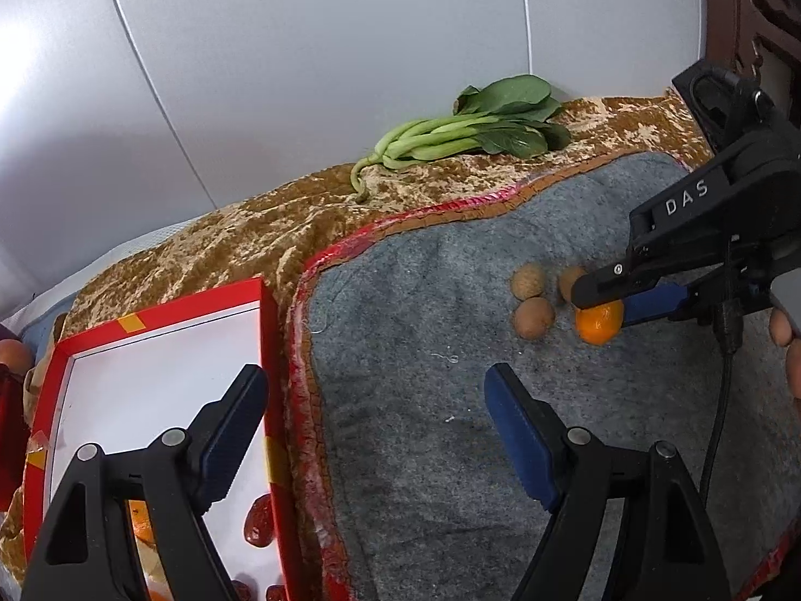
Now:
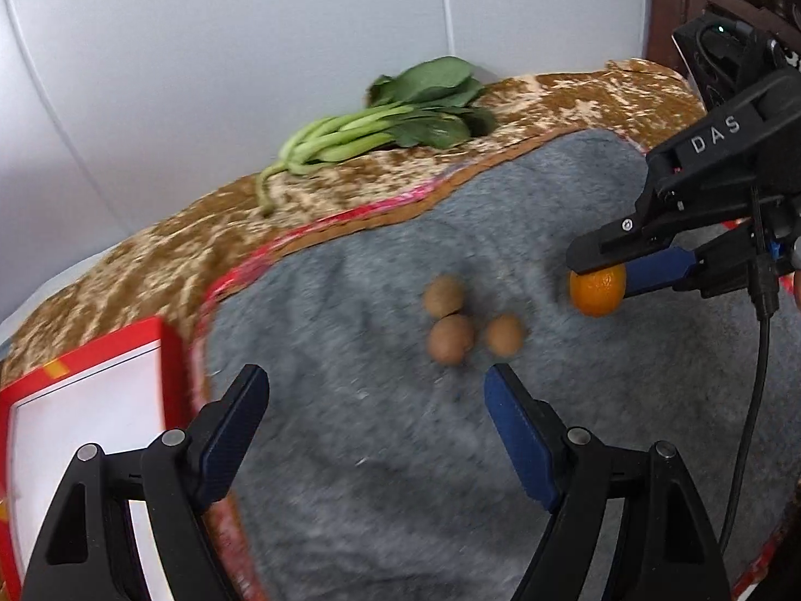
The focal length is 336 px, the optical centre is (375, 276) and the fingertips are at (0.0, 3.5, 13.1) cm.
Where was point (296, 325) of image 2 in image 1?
[397, 297]
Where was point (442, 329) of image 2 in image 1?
[525, 309]
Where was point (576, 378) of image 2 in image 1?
[633, 361]
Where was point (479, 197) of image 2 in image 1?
[557, 202]
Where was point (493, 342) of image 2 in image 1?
[567, 325]
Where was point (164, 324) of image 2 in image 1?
[263, 287]
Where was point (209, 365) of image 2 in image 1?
[311, 325]
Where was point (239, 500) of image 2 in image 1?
[330, 450]
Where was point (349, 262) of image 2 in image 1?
[446, 247]
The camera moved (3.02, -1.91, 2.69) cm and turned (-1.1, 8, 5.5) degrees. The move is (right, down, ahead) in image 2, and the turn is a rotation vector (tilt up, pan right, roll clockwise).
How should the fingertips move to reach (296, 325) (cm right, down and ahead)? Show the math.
In image 1: (397, 297)
Lens distortion: small
Corrected for the turn = (397, 297) rotated by (1.1, -8, -5.5) degrees = (352, 291)
Shift in x = 352 - 296 = 56 px
Pixels from centre = 352 - 375 = -23 px
Depth = (focal length * move right - pixels from centre * move ahead) / shift = (336 * 3.02 - (-23) * 2.69) / 56 = (1014.72 - (-61.87)) / 56 = 1076.59 / 56 = 19.2 cm
Right of the camera ≈ -4.6 cm
Down from the camera ≈ 2.9 cm
Offset = (right, down, depth) - fingertips = (-4.6, 2.9, 19.2) - (0.0, 3.5, 13.1) = (-4.6, -0.6, 6.1) cm
Would the fingertips close on that exact spot? no
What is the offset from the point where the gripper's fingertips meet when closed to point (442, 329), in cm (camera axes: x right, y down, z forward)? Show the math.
In image 1: (525, 309)
Lens distortion: small
Corrected for the turn = (525, 309) rotated by (1.1, -8, -5.5) degrees = (474, 289)
Shift in y = 289 - 329 = -40 px
Pixels from centre = 289 - 276 = 13 px
Depth = (focal length * move down - pixels from centre * move ahead) / shift = (336 * (-1.91) - 13 * 2.69) / (-40) = (-641.76 - 34.97) / (-40) = -676.73 / (-40) = 16.9 cm
Right of the camera = (x - centre x) * depth / focal length = (442 - 375) * 16.9 / 336 = 3.4 cm
Down from the camera = (y - centre y) * depth / focal length = (329 - 276) * 16.9 / 336 = 2.7 cm
Offset = (right, down, depth) - fingertips = (3.4, 2.7, 16.9) - (0.0, 3.5, 13.1) = (3.4, -0.8, 3.8) cm
Would the fingertips close on that exact spot? no
